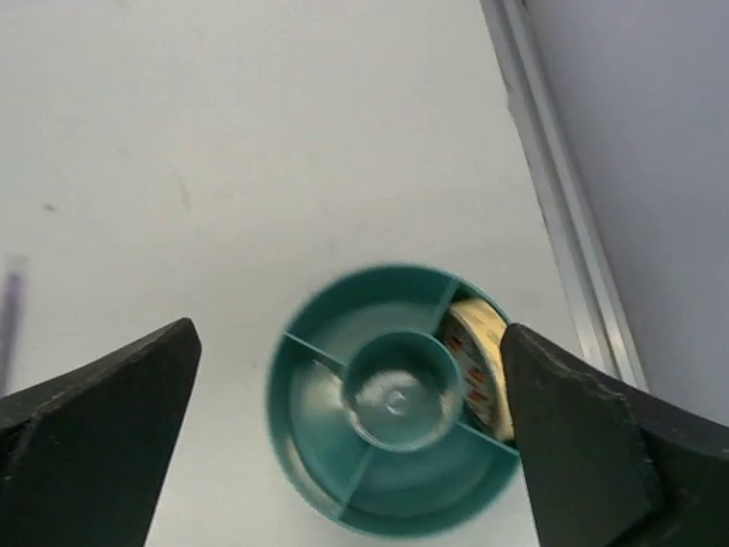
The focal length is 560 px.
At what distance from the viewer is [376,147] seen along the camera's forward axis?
45.7 cm

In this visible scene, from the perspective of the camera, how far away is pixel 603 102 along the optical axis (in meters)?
0.423

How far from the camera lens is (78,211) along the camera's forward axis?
449mm

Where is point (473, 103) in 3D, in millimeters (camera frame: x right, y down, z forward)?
(93, -143, 466)

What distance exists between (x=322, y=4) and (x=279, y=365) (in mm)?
350

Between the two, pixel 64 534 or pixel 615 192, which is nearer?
pixel 64 534

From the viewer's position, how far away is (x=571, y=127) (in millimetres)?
479

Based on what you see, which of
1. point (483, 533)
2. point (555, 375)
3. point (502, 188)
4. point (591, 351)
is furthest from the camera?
point (502, 188)

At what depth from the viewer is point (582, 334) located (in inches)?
16.13

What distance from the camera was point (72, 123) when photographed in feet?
1.556

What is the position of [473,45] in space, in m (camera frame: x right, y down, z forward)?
(0.096, -0.200, 0.484)

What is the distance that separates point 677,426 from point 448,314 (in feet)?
0.800

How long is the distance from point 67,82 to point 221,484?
36.9cm

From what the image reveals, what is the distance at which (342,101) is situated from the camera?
18.57 inches

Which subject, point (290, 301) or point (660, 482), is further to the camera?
point (290, 301)

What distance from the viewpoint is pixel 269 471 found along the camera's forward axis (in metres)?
0.385

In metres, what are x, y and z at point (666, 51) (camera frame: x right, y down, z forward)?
(0.189, -0.139, 0.341)

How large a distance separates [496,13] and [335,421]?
15.52 inches

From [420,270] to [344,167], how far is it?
0.161m

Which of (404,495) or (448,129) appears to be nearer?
(404,495)

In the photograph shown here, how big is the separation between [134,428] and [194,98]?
16.60 inches

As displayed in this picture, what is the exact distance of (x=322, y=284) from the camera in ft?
1.388

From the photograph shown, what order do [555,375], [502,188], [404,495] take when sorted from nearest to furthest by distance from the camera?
[555,375] → [404,495] → [502,188]
